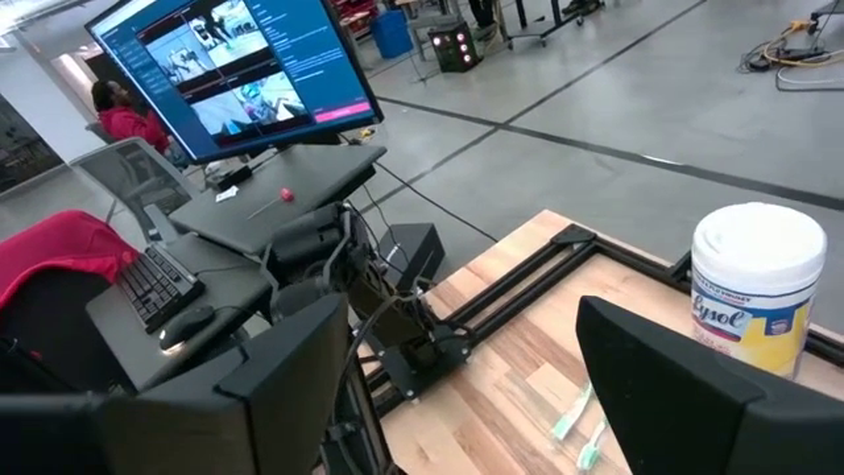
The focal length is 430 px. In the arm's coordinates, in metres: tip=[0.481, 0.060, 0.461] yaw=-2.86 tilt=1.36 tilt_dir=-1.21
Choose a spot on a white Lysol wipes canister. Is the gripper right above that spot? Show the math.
White Lysol wipes canister: at (760, 243)
Going straight down, the gripper lands: below the picture
Offset right in the picture ≈ 0.238 m
Offset up in the picture ≈ 0.260 m
Picture right, in the arm's axes = (cos(yaw), sin(yaw)) = (cos(-2.86), sin(-2.86)) = (-0.961, -0.278)
Picture up, in the arm's axes = (-sin(yaw), cos(yaw)) = (0.278, -0.961)
Move = offset right × picture right + offset up × picture up = 0.238 × (-0.961, -0.278) + 0.260 × (0.278, -0.961) = (-0.156, -0.316) m
Goal = tip + move = (0.481, 0.060) + (-0.156, -0.316) = (0.325, -0.256) m
Distance to move = √((-0.156)² + (-0.316)²) = 0.352 m
Lined up (within 0.02 m)? 0.352 ≥ 0.02, so no
